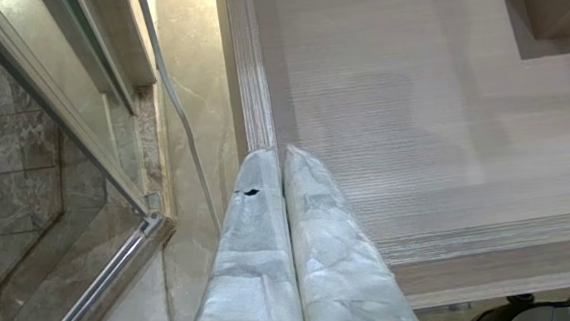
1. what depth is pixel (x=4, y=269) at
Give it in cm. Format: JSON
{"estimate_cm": 53.1}
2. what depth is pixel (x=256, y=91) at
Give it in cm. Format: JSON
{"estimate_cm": 28.0}
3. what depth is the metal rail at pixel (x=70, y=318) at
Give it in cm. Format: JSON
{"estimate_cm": 51.4}
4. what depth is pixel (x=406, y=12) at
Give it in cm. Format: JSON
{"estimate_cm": 44.1}
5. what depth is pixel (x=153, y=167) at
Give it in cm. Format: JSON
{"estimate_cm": 58.7}
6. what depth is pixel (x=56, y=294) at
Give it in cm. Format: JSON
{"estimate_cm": 52.0}
